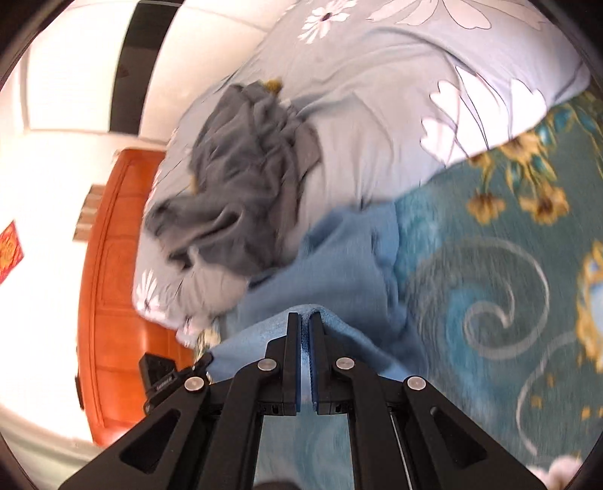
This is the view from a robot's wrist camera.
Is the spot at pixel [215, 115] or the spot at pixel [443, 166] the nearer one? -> the spot at pixel [443, 166]
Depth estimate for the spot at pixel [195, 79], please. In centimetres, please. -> 95.7 centimetres
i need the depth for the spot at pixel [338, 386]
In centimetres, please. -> 6.9 centimetres
